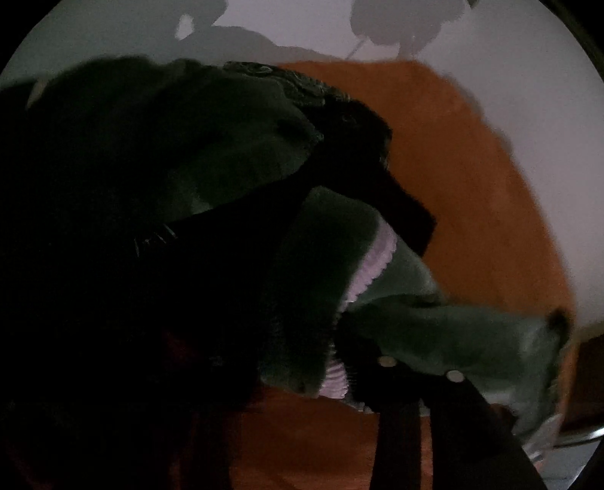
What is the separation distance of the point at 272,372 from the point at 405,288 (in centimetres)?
8.9

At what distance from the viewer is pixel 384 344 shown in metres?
0.126

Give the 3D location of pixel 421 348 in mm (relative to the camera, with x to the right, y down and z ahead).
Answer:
(77, 66, 126)

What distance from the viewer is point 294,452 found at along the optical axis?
11.0 centimetres

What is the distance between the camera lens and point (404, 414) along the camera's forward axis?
2.10 inches

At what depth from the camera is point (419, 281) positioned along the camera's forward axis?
0.434 ft

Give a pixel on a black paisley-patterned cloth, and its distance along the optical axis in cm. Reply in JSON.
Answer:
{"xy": [301, 85], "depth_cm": 21.0}

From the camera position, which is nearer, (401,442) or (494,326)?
(401,442)

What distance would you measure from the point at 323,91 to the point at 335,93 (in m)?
0.017

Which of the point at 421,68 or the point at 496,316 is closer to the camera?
the point at 496,316

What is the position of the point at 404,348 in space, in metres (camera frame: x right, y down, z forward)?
(0.064, 0.064, 0.126)

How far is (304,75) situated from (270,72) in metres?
0.041

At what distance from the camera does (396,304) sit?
135 mm

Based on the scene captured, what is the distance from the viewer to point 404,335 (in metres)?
0.128

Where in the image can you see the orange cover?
(473, 187)

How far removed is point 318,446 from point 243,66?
0.363m

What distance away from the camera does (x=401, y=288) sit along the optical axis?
0.128 m

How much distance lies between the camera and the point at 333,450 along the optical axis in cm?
11.7

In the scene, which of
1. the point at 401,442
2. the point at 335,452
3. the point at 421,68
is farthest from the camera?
the point at 421,68
